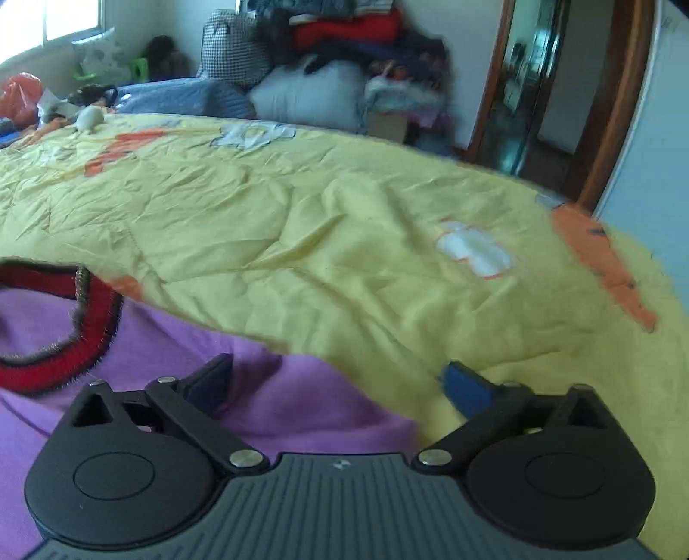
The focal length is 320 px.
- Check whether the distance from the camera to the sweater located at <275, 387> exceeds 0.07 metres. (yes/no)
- Yes.
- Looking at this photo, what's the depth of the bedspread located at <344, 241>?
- 0.210 metres.
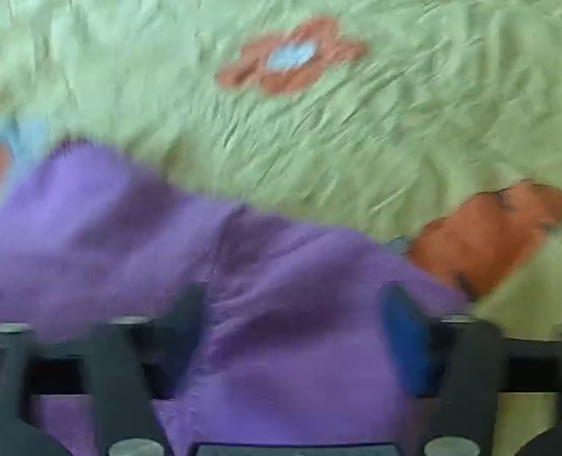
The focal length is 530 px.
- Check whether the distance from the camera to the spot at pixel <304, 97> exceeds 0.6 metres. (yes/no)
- No.
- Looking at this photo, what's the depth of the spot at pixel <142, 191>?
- 0.242 metres.
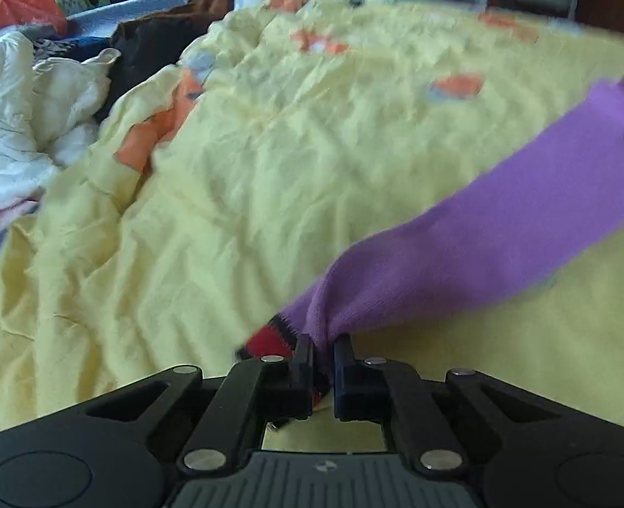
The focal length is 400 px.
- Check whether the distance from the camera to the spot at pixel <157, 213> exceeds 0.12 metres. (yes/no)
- Yes.
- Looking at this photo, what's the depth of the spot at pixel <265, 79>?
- 0.400 metres.
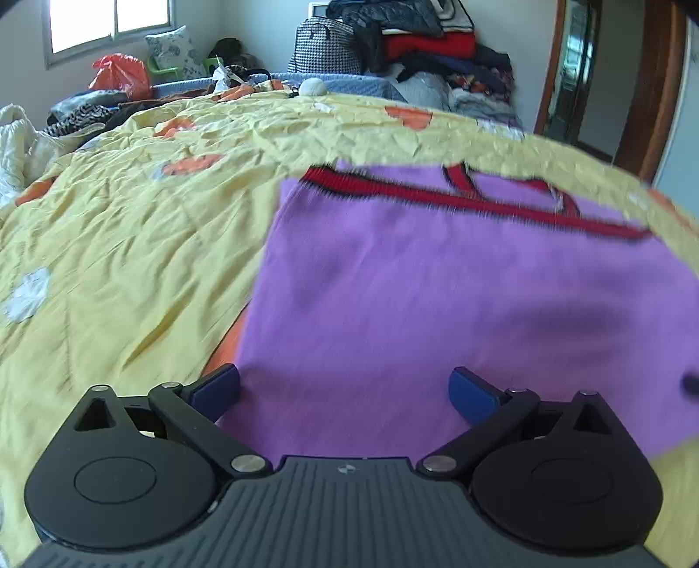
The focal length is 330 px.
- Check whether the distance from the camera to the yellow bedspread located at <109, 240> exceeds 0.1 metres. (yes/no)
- Yes.
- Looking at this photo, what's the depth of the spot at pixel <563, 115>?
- 2.962 metres.
